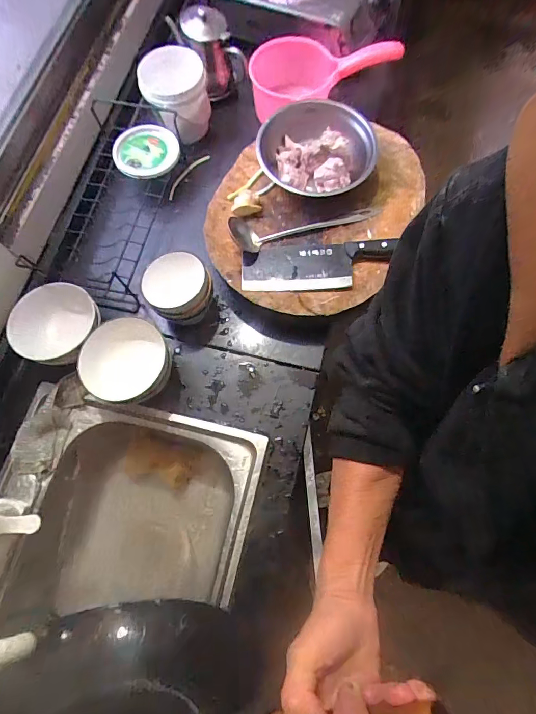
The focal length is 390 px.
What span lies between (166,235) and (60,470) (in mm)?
476

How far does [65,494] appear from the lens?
0.697m

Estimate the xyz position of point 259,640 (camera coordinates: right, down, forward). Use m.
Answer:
(-0.013, 0.419, 0.573)

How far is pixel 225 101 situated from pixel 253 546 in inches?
32.47

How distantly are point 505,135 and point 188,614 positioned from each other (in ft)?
6.314

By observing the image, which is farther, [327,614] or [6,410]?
[6,410]

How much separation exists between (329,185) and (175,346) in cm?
38.0

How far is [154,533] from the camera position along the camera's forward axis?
777 millimetres

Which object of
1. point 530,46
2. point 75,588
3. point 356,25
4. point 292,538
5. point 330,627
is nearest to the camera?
point 330,627

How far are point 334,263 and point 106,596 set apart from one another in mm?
716

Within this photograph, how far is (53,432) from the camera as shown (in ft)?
2.124

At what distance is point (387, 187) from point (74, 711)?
2.882 ft

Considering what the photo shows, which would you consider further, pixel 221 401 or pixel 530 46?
pixel 530 46

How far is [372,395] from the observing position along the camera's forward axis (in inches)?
14.22

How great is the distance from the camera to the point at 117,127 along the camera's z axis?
0.712 meters

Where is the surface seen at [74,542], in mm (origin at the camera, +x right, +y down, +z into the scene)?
(-348, 334, 699)

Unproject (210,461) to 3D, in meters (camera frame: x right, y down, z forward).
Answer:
(-0.119, 0.215, 0.796)

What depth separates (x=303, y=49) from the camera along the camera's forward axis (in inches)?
27.76

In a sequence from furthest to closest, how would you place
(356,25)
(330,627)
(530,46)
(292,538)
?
1. (530,46)
2. (356,25)
3. (292,538)
4. (330,627)

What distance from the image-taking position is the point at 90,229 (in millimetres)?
698

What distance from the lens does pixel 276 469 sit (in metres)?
0.630

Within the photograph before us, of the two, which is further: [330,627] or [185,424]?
[185,424]

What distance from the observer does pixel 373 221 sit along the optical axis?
25.99 inches
